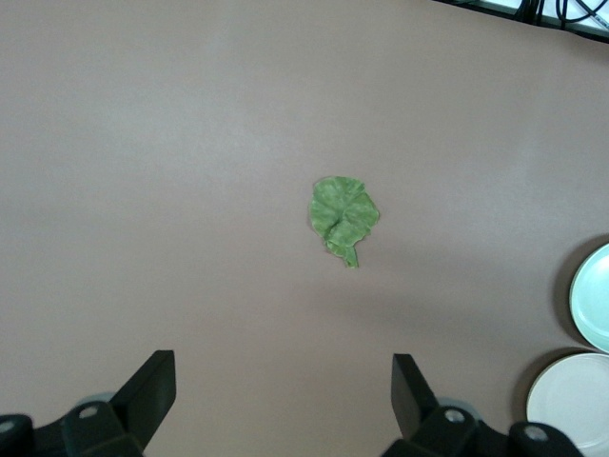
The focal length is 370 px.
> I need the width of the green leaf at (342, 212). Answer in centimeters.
10.6 cm
